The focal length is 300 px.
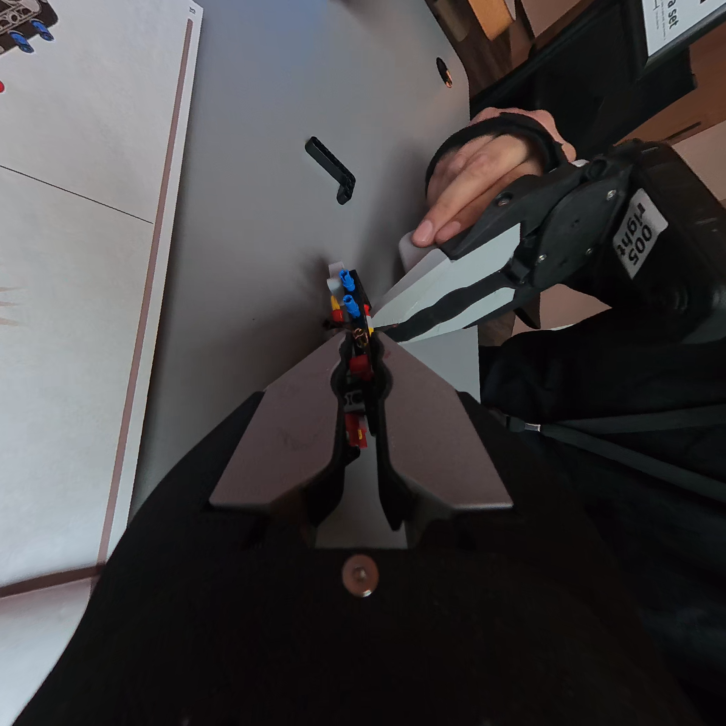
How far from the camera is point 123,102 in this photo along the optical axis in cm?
12.9

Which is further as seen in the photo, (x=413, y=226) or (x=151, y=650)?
(x=413, y=226)

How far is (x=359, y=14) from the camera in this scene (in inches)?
10.75

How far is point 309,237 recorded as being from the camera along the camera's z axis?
0.193m

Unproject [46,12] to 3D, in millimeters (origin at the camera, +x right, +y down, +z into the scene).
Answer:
(-120, -133, 115)

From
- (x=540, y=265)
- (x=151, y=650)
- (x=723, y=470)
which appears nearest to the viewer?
(x=151, y=650)

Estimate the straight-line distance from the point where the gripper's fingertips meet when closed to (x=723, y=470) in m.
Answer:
0.331

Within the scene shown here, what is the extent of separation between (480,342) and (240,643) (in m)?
1.627

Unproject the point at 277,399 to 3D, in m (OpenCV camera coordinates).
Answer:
(-0.026, 0.011, 0.092)

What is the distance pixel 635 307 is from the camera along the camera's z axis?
0.343m

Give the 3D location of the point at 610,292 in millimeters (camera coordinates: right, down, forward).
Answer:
(303, -87, 373)

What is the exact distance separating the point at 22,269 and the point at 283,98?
0.179m

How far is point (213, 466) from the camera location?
7.2 centimetres

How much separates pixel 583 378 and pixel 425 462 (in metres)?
0.357

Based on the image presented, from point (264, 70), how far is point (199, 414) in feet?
0.696

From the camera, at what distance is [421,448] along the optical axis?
0.251 ft

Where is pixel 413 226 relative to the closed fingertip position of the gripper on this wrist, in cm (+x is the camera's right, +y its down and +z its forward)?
(4.6, -10.9, 12.5)

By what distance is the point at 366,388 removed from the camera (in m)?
0.138

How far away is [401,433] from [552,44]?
2.747ft

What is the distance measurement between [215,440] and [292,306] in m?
0.110

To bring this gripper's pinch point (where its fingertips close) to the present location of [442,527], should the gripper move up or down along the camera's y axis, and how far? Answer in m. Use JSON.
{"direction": "down", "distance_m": 0.047}

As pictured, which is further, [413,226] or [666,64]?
[666,64]

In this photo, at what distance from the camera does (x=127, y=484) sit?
10.9 centimetres

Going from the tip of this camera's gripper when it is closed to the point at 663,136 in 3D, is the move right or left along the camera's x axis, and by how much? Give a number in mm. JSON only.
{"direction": "right", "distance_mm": 3264}

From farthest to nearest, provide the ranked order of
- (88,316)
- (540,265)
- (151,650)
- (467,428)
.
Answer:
(540,265) → (88,316) → (467,428) → (151,650)

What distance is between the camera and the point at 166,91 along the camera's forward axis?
0.142 metres
